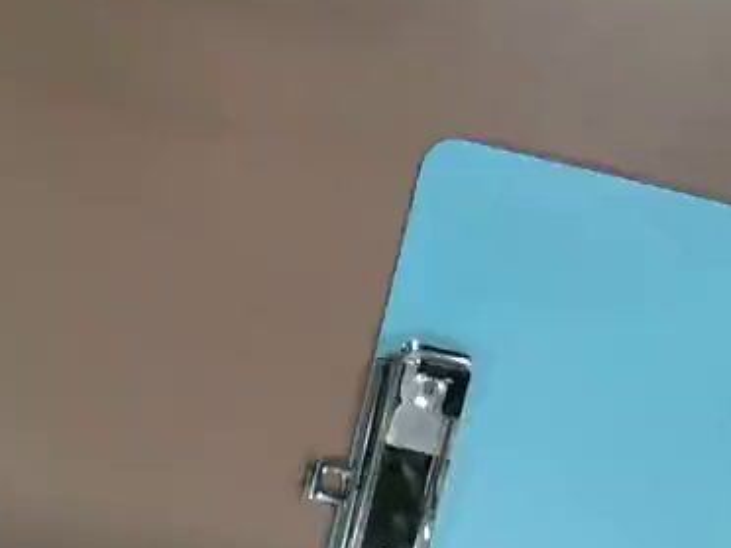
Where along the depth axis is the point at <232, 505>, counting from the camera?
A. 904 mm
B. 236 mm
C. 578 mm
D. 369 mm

B. 236 mm

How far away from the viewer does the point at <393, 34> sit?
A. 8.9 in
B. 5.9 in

A. 8.9 in

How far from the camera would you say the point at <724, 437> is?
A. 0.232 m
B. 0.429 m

A. 0.232 m

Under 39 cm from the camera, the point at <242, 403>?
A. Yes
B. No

A. Yes

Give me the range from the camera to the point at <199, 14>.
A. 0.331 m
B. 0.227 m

B. 0.227 m

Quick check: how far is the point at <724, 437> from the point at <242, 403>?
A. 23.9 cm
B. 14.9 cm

B. 14.9 cm

